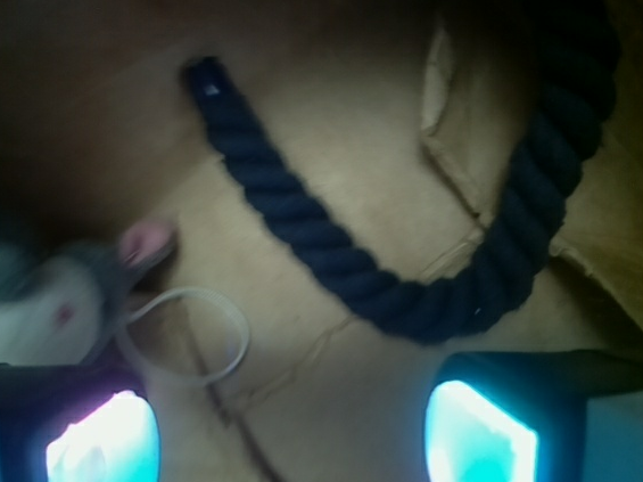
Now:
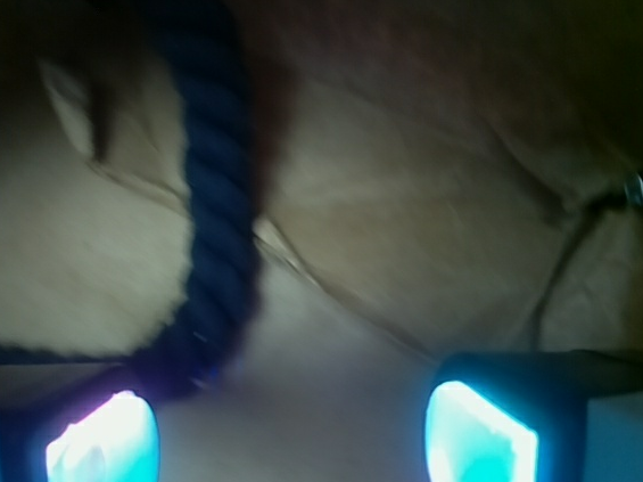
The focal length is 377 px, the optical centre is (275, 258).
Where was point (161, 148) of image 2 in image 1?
[471, 137]
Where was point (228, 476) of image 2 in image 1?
[413, 429]
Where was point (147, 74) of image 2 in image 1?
[481, 65]
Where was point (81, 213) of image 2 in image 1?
[370, 162]
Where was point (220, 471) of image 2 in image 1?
[409, 422]
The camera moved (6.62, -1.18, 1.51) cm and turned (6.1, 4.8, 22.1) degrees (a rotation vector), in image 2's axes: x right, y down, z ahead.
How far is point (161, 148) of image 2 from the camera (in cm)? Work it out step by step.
Match in image 1: (471, 137)
Lens distortion: small
Corrected for the turn = (471, 137) rotated by (-6.1, -4.8, -22.1) degrees = (379, 128)
Shift in x = 379 − 161 = 218 px
Pixels from centre = 379 − 275 = 104 px
Depth = (focal length × move right − pixels from centre × move ahead) / shift = (377 × 6.62 − 104 × 1.51) / 218 = (2495.74 − 157.04) / 218 = 2338.7 / 218 = 10.7 cm
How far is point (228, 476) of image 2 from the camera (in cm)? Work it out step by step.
Match in image 1: (413, 429)
Lens distortion: small
Corrected for the turn = (413, 429) rotated by (-6.1, -4.8, -22.1) degrees = (446, 411)
Shift in x = 446 − 228 = 218 px
Pixels from centre = 446 − 275 = 171 px
Depth = (focal length × move right − pixels from centre × move ahead) / shift = (377 × 6.62 − 171 × 1.51) / 218 = (2495.74 − 258.21) / 218 = 2237.53 / 218 = 10.3 cm
